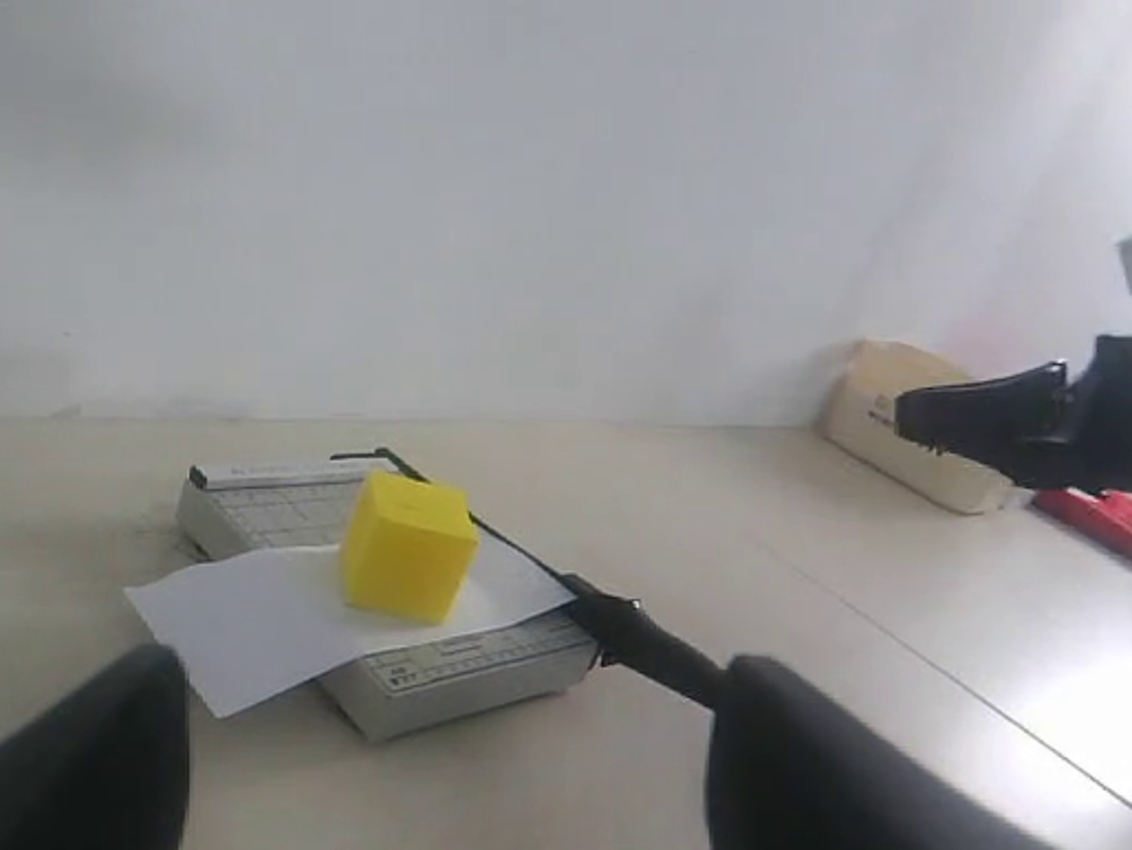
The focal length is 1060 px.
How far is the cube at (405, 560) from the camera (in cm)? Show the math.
Real span ≈ 8.1 cm
Edges: (393, 612), (424, 482)
Apparent span = √((424 − 393)² + (612 − 482)²) = 134 px
Depth = focal length × real span / apparent span = 1060 × 8.1 / 134 = 64.1 cm
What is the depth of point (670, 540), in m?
0.950
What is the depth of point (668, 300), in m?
1.127
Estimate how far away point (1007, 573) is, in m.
1.198
